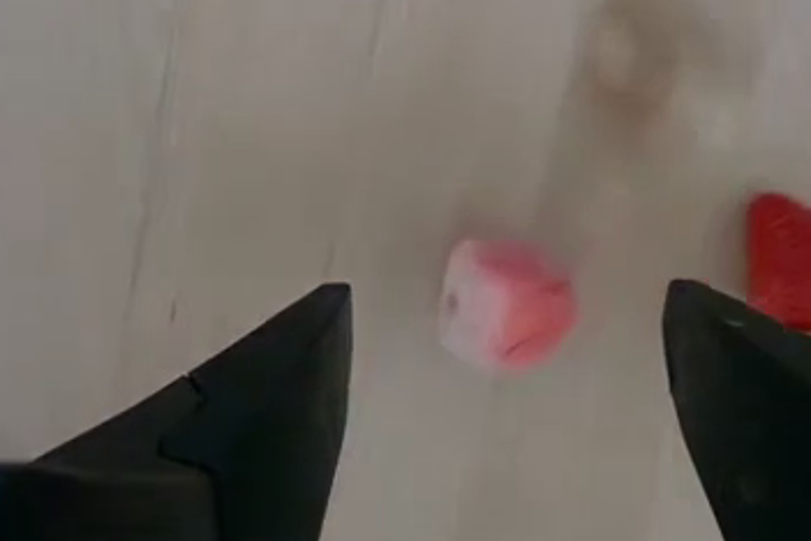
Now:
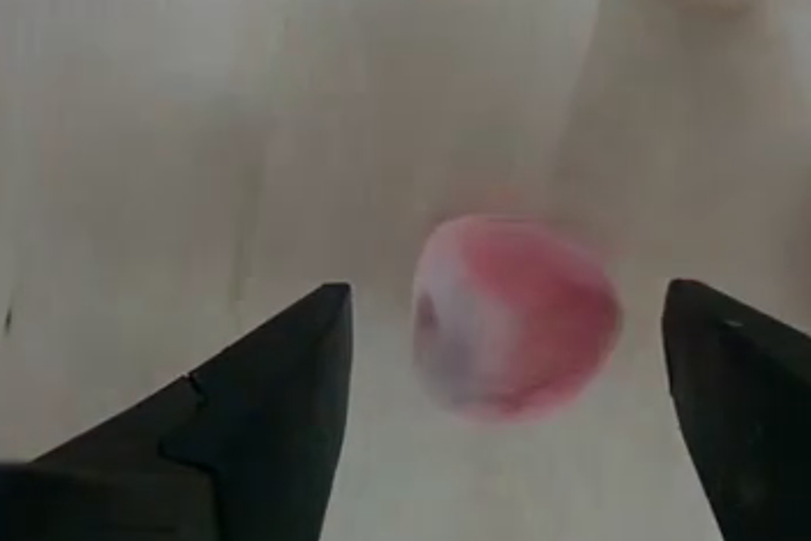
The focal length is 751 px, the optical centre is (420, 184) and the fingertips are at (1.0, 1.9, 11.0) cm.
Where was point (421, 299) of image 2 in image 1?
[449, 295]
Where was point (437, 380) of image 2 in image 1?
[457, 345]
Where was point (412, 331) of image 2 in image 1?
[442, 316]
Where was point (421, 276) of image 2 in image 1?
[449, 279]
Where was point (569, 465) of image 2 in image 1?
[550, 404]
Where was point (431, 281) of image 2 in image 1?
[455, 282]
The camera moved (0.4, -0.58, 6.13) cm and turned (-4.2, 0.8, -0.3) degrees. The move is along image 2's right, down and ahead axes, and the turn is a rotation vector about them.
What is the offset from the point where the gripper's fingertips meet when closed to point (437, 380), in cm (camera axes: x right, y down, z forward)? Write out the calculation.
Match in image 1: (457, 345)
Lens distortion: small
Corrected for the turn = (457, 345) rotated by (4.2, -0.8, 0.3) degrees = (445, 288)
Shift in y = 288 − 380 = -92 px
Pixels from centre = 288 − 184 = 104 px
Depth = (focal length × move down − pixels from centre × move ahead) ÷ shift = (751 × (-0.58) − 104 × 6.13) ÷ (-92) = (-435.58 − 637.52) ÷ (-92) = -1073.1 ÷ (-92) = 11.7 cm
Right of the camera = (x − centre x) × depth ÷ focal length = (437 − 420) × 11.7 ÷ 751 = 0.3 cm
Down from the camera = (y − centre y) × depth ÷ focal length = (380 − 184) × 11.7 ÷ 751 = 3.1 cm
Offset = (right, down, depth) − fingertips = (0.3, 3.1, 11.7) − (1.0, 1.9, 11.0) = (-0.7, 1.2, 0.7) cm
Between the fingers? maybe
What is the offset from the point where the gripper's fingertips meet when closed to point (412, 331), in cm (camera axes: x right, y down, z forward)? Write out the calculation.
Match in image 1: (442, 316)
Lens distortion: small
Corrected for the turn = (442, 316) rotated by (4.2, -0.8, 0.3) degrees = (431, 260)
Shift in y = 260 − 331 = -71 px
Pixels from centre = 260 − 184 = 76 px
Depth = (focal length × move down − pixels from centre × move ahead) ÷ shift = (751 × (-0.58) − 76 × 6.13) ÷ (-71) = (-435.58 − 465.88) ÷ (-71) = -901.46 ÷ (-71) = 12.7 cm
Right of the camera = (x − centre x) × depth ÷ focal length = (412 − 420) × 12.7 ÷ 751 = -0.1 cm
Down from the camera = (y − centre y) × depth ÷ focal length = (331 − 184) × 12.7 ÷ 751 = 2.5 cm
Offset = (right, down, depth) − fingertips = (-0.1, 2.5, 12.7) − (1.0, 1.9, 11.0) = (-1.1, 0.6, 1.7) cm
Between the fingers? maybe
